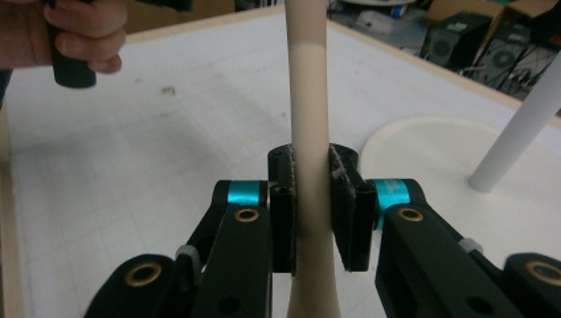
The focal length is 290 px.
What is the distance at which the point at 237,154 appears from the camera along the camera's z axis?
286 millimetres

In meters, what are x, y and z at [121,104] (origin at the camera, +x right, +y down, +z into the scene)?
(-0.193, -0.066, 0.347)

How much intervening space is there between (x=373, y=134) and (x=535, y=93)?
0.424ft

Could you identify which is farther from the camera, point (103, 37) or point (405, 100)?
point (405, 100)

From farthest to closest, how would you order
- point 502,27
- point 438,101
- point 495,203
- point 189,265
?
point 502,27, point 438,101, point 495,203, point 189,265

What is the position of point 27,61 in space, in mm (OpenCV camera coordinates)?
(-178, -68, 201)

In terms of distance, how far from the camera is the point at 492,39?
4.601ft

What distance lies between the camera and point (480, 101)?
36.7 centimetres

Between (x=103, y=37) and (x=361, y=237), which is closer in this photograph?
(x=361, y=237)

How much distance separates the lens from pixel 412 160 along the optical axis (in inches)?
10.54

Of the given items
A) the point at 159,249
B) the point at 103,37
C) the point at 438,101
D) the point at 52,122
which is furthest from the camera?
the point at 438,101

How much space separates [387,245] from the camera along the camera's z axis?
68 millimetres

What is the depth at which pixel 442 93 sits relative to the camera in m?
0.379

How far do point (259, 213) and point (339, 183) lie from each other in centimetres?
2.6

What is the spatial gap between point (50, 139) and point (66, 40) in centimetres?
16.6

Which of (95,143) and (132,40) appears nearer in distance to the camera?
(95,143)

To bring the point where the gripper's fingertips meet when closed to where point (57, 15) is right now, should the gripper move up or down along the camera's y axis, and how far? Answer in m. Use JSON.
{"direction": "up", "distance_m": 0.094}

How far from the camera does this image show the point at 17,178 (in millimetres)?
258

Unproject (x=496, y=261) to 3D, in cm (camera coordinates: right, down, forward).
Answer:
(14.9, 7.1, 19.6)

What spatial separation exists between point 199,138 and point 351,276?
0.198 m

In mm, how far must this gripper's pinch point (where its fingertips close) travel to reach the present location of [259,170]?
160

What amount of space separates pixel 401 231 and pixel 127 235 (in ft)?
0.706

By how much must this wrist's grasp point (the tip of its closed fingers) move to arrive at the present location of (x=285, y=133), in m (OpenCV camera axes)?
(-0.004, -0.034, 0.200)

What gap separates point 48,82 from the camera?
1.249ft

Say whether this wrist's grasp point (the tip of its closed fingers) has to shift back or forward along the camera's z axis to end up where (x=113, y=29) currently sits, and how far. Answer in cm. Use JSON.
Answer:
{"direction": "forward", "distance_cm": 7.4}

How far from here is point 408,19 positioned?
2.576 meters

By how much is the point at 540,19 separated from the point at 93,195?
2842 millimetres
